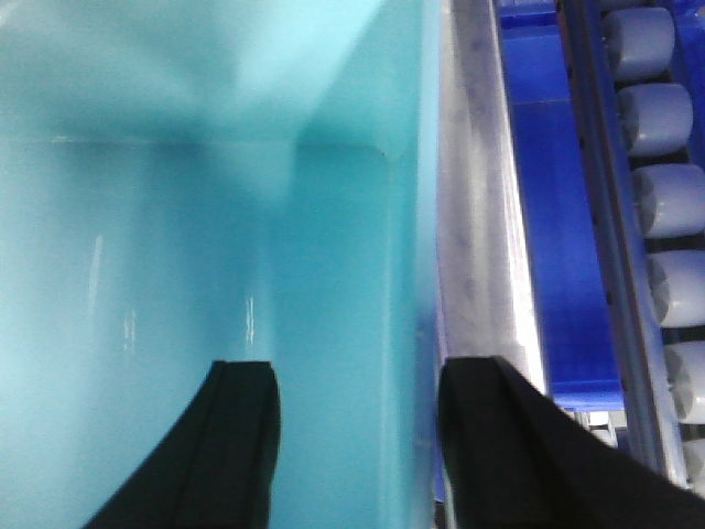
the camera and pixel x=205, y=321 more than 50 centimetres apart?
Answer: no
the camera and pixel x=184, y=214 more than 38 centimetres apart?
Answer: no
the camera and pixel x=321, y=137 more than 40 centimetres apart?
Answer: no
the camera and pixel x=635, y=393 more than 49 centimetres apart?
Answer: no
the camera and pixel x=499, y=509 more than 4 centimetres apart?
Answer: yes
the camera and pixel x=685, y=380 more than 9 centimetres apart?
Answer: yes
